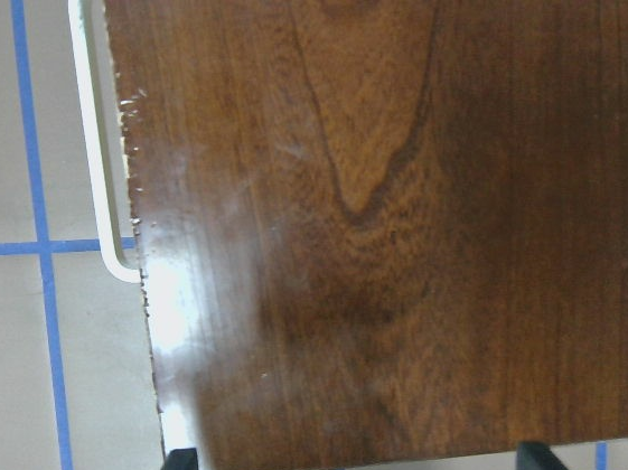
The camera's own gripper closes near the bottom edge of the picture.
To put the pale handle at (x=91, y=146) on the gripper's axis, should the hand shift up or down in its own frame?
You'd move up.
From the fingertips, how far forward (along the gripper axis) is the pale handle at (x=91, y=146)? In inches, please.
Around 5.1 inches forward.
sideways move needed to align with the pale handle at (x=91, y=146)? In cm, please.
Approximately 13.2 centimetres to the left.
